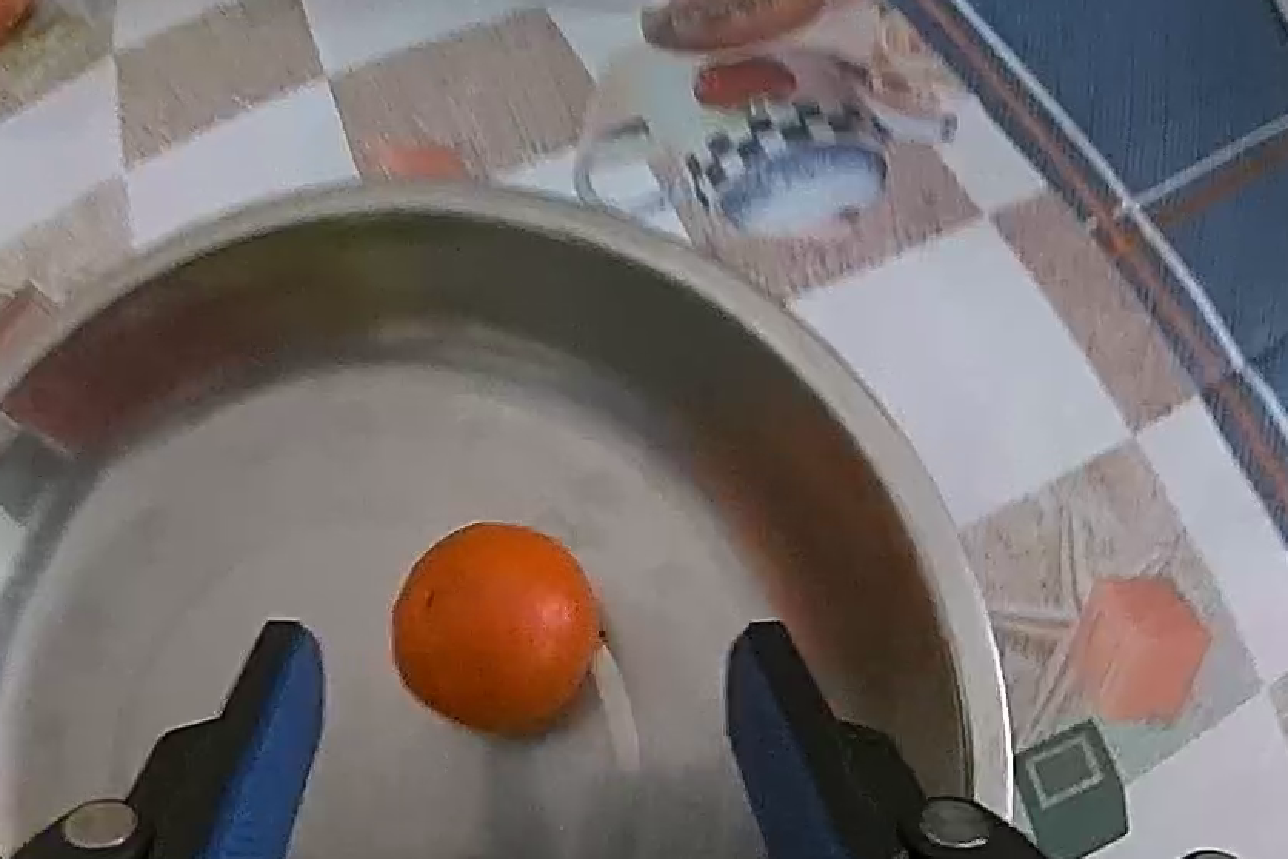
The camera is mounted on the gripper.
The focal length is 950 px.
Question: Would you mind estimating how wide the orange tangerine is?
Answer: Around 1.4in.

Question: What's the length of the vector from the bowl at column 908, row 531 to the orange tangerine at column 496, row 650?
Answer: Around 2.7in.

